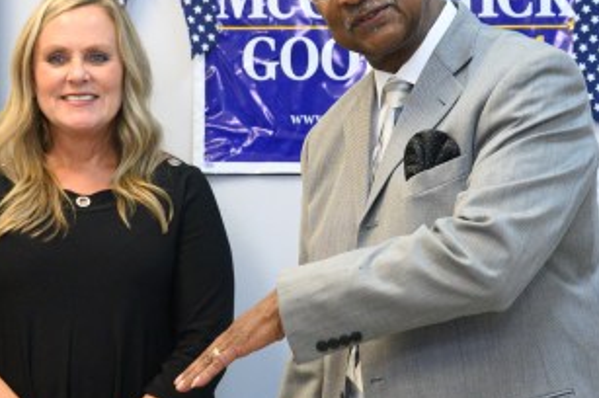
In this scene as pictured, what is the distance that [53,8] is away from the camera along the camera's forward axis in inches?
116

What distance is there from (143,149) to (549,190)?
4.00 ft

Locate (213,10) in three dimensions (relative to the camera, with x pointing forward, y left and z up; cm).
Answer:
(329, 19, 42)

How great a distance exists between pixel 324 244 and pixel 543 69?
1.39 feet

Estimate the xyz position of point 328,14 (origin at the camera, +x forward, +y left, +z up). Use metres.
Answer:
(2.18, -0.04, 0.27)

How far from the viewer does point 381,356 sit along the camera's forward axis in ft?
6.49

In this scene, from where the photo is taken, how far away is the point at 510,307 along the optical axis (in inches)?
76.1

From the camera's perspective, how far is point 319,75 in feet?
10.9

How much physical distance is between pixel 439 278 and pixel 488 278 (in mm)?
60

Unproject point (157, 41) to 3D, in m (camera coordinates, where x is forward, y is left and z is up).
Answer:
(3.33, 0.32, 0.35)

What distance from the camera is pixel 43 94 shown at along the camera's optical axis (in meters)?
2.92

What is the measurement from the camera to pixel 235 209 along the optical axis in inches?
130

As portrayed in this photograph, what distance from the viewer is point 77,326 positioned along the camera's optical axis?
9.12 feet

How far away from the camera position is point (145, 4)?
3.33m

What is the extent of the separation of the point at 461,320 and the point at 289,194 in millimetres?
1390

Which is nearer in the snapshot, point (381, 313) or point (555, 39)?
point (381, 313)

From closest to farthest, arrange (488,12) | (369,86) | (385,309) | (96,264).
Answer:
(385,309) → (369,86) → (96,264) → (488,12)

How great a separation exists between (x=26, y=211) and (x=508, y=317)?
1212mm

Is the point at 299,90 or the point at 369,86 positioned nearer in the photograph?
the point at 369,86

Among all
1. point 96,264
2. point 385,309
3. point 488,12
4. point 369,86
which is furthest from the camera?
point 488,12

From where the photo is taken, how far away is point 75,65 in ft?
9.54

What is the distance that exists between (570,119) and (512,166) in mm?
124
